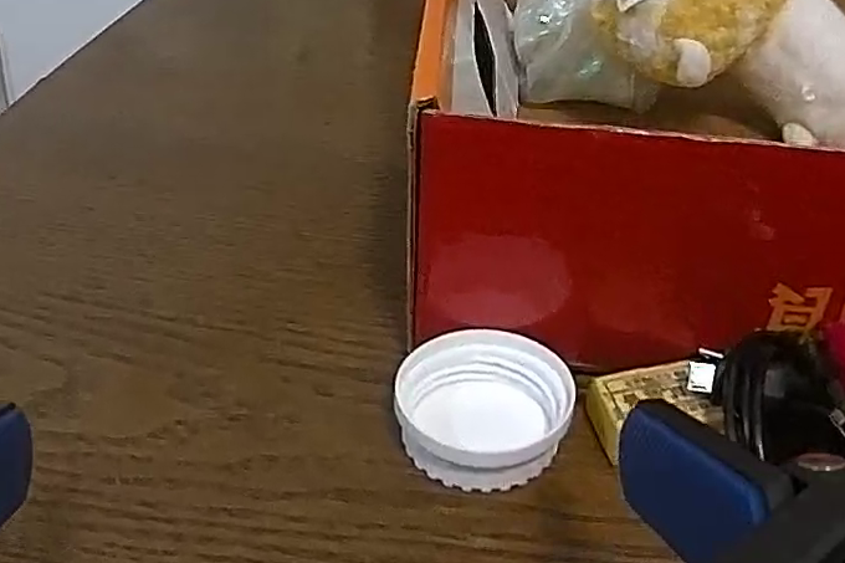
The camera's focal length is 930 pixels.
For a two-finger grasp, how wide is the white lid seen at (x=482, y=399)?
Answer: ~4.1 centimeters.
how far the red cardboard box seen at (x=614, y=236) from the white lid seen at (x=482, y=399)
Answer: ~4.7 centimeters.
